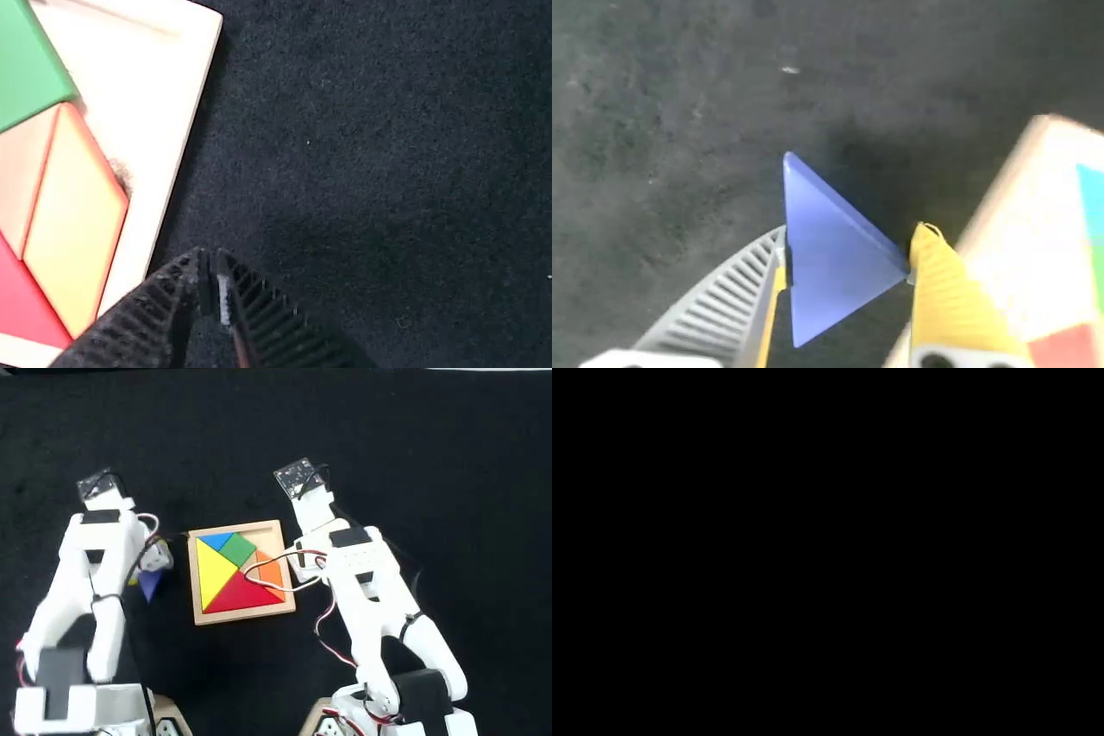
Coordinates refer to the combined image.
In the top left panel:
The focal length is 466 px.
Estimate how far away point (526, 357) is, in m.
0.168
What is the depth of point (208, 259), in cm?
13.6
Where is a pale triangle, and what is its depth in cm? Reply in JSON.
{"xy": [7, 174], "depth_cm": 13.8}
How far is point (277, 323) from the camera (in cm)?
10.1
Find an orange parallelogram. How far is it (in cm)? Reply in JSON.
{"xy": [76, 219], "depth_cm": 14.1}
